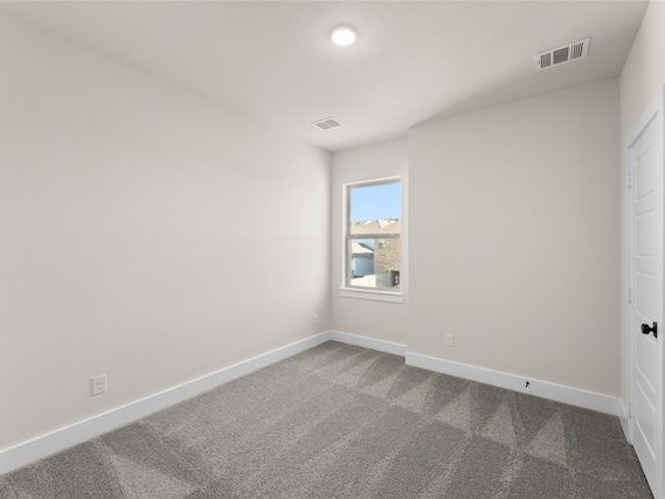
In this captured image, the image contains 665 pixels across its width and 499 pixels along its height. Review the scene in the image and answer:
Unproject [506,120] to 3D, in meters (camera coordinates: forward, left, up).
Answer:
(3.05, -1.66, 1.22)

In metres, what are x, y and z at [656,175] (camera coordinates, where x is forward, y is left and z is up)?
(1.69, -1.71, 0.39)

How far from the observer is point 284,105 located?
312 centimetres

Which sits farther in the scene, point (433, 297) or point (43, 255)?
point (433, 297)

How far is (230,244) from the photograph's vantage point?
10.7 feet

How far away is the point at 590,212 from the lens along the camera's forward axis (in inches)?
104

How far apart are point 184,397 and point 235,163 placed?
2.26 metres

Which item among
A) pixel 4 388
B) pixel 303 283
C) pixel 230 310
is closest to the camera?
pixel 4 388

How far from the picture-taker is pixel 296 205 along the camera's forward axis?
405cm

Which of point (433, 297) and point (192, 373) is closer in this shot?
point (192, 373)

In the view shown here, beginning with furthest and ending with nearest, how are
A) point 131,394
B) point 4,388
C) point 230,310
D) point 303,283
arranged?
point 303,283 > point 230,310 > point 131,394 > point 4,388

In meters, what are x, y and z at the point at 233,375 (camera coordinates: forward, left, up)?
(3.23, 1.00, -1.27)

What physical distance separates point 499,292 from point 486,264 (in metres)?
0.29

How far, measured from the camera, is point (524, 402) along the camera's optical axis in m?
2.75

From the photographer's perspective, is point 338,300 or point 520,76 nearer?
point 520,76

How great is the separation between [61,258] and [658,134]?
11.6 ft

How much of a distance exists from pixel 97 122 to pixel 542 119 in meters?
3.63

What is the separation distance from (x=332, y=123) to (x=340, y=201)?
126 cm

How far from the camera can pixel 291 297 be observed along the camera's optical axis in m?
3.99

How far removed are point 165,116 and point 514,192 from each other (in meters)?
3.19

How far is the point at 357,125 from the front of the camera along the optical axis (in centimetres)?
363

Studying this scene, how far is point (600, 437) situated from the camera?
222cm

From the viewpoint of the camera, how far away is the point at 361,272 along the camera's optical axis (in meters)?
4.59
